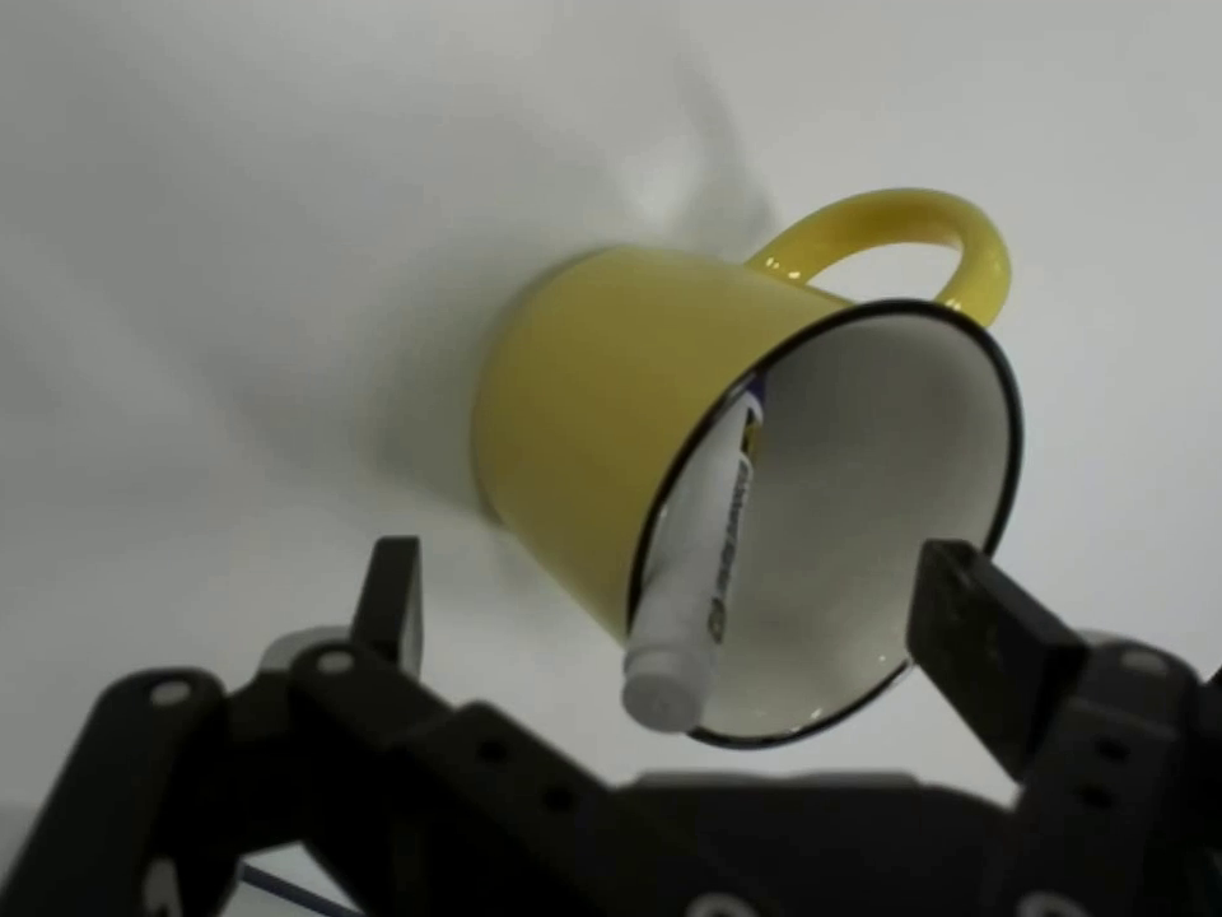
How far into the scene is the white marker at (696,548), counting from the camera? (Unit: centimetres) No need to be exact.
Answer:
16 cm
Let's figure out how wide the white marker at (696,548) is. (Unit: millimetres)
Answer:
15 mm
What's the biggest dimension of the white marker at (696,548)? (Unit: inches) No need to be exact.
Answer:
2 in
